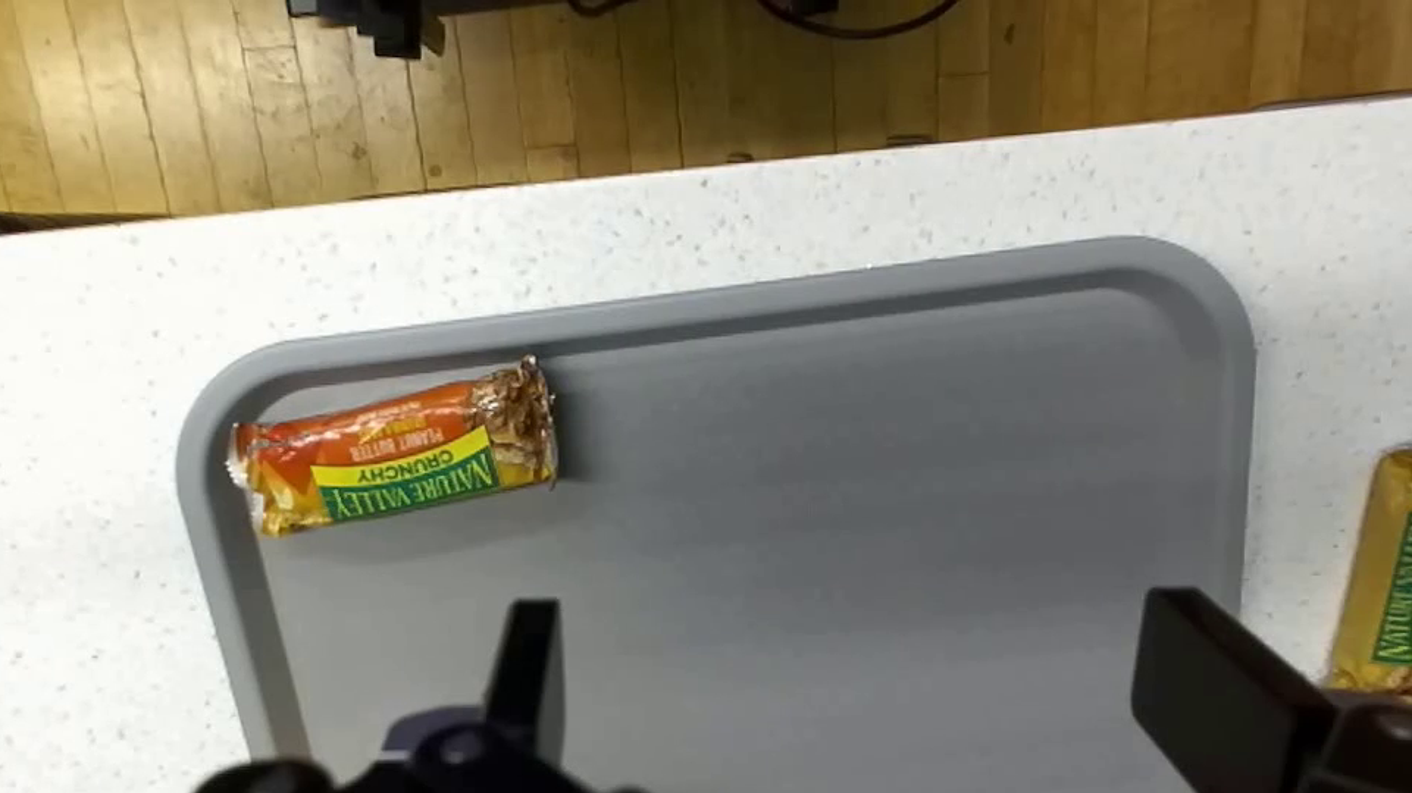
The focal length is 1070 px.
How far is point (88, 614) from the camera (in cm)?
44.6
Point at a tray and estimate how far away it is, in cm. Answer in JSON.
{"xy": [904, 457], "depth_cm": 43.1}
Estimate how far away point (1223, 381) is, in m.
0.412
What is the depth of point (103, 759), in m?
0.468
